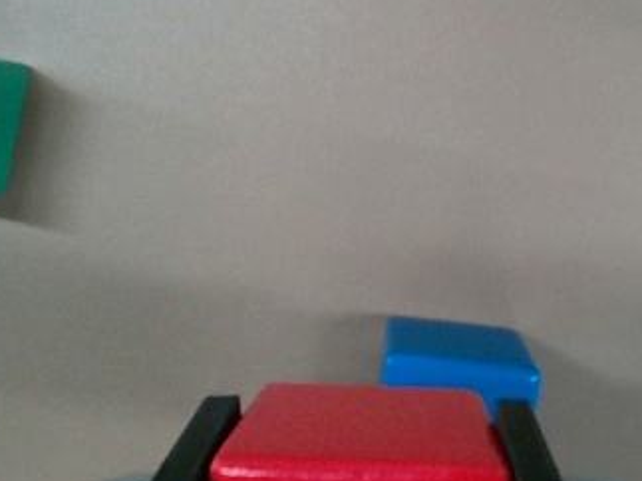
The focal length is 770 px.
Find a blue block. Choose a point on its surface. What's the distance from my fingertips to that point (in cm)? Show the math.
Where the fingertips would meet: at (373, 442), depth: about 16.4 cm
Blue block: at (483, 358), depth: about 24.9 cm
Forward = object depth - fingertip depth = 24.9 - 16.4 = 8.5 cm
Right of the fingertips: about 3.0 cm
Down from the fingertips: about 0.4 cm
Straight-line distance = sqrt(forward^2 + right^2 + down^2) = sqrt(8.5^2 + 3.0^2 + 0.4^2) = 9.0 cm
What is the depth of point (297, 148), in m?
0.284
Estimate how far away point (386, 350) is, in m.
0.251
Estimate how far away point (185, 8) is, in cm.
28.0
